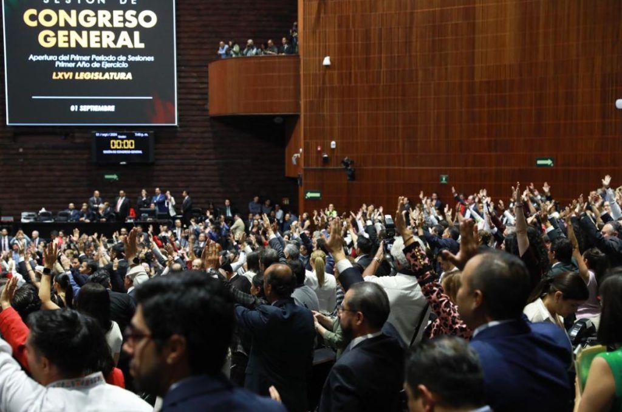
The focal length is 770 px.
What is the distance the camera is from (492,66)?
58.2 feet

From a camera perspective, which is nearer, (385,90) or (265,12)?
(385,90)

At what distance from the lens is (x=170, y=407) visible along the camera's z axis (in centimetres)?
187

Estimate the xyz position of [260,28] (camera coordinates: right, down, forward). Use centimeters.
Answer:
(-148, -523, 2272)

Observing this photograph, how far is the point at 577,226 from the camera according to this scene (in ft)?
23.5

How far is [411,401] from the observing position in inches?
80.9

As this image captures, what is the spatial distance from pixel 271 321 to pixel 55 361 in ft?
5.17

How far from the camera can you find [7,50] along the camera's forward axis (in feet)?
69.8

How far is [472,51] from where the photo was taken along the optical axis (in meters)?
17.9

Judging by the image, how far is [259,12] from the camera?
74.4 ft

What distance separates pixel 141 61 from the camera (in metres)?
21.7

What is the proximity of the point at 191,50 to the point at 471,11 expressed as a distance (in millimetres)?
8517

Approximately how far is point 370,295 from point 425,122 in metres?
15.9

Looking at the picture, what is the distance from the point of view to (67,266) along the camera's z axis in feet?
28.7

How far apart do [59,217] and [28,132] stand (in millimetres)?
3012

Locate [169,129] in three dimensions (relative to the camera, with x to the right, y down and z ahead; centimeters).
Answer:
(-410, -223, 2236)

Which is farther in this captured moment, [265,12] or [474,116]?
[265,12]

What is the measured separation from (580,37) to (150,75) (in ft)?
37.9

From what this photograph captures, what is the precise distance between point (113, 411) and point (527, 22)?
1636 centimetres

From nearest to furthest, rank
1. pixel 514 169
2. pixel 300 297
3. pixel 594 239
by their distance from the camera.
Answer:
pixel 300 297, pixel 594 239, pixel 514 169

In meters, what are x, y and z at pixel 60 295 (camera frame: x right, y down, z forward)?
(-1.78, 0.63, 5.47)

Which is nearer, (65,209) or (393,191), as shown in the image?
(393,191)

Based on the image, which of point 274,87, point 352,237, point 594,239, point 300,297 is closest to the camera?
point 300,297
